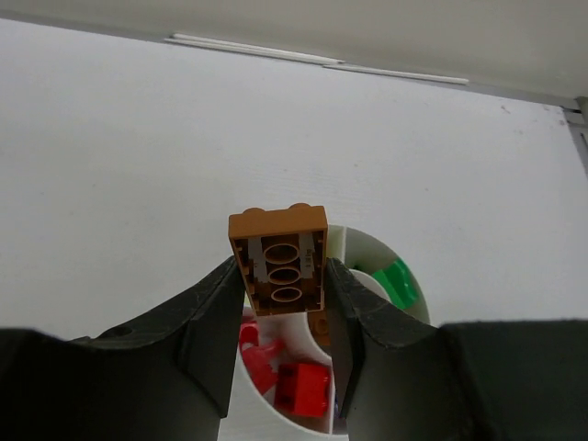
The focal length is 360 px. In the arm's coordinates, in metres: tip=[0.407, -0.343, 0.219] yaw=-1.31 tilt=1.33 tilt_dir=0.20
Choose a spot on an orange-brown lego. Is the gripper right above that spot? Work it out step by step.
Orange-brown lego: at (278, 245)
Going straight down, the gripper lands at: (282, 264)
Gap right in the image ≈ -0.005 m
Gap up in the image ≈ 0.000 m
Image right, in the arm's axes = (cos(yaw), sin(yaw)) = (cos(-1.31), sin(-1.31)) = (0.258, -0.966)
Image up, in the arm's axes = (-sin(yaw), cos(yaw)) = (0.966, 0.258)
Move = gap right × image right + gap up × image up = -0.005 × (0.258, -0.966) + 0.000 × (0.966, 0.258) = (-0.001, 0.005) m
Target = tip + move = (0.407, -0.343) + (-0.001, 0.005) = (0.406, -0.338) m
Length of the move = √((-0.001)² + 0.005²) = 0.005 m
Lined up (within 0.02 m)? 0.005 < 0.02, so yes
